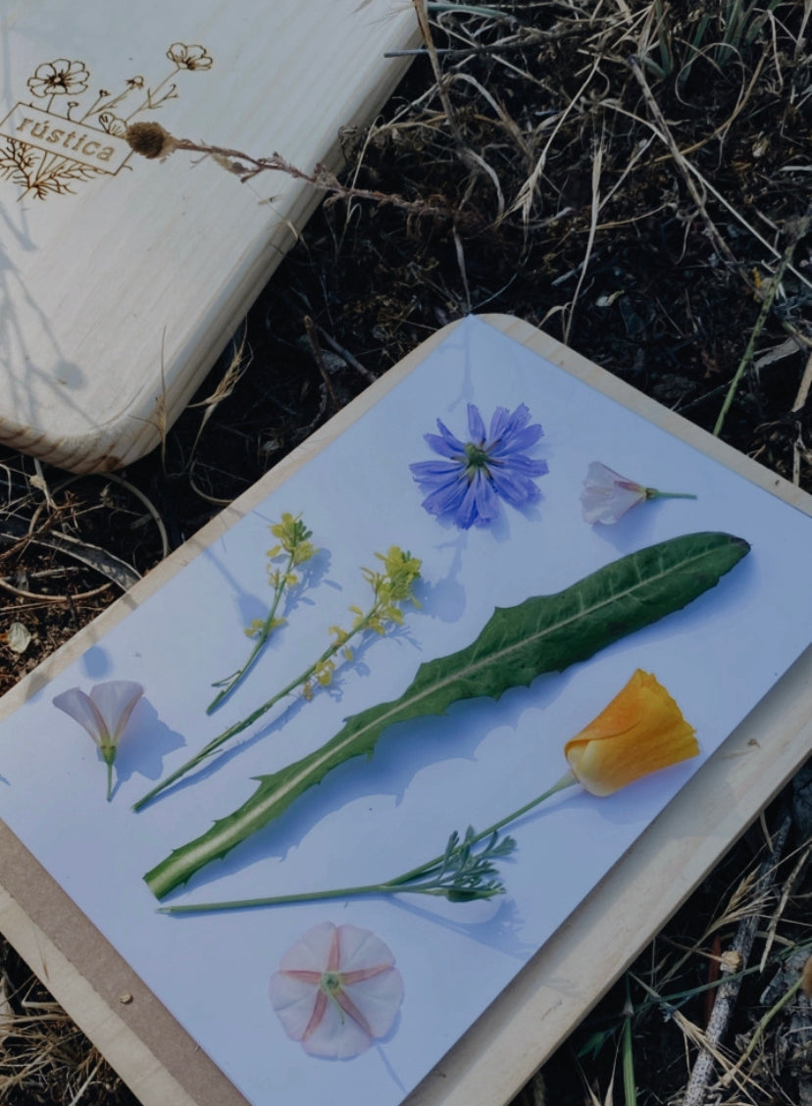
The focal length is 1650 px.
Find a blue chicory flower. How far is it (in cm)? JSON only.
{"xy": [482, 467], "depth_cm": 49.5}
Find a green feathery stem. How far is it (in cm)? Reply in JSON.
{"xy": [424, 879], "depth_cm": 43.9}
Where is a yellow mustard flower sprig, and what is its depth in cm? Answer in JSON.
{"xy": [326, 665], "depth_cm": 46.9}
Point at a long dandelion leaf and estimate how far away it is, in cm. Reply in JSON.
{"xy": [489, 674], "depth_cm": 45.7}
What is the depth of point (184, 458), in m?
0.547
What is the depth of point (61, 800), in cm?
45.5
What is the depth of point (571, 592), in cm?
46.9
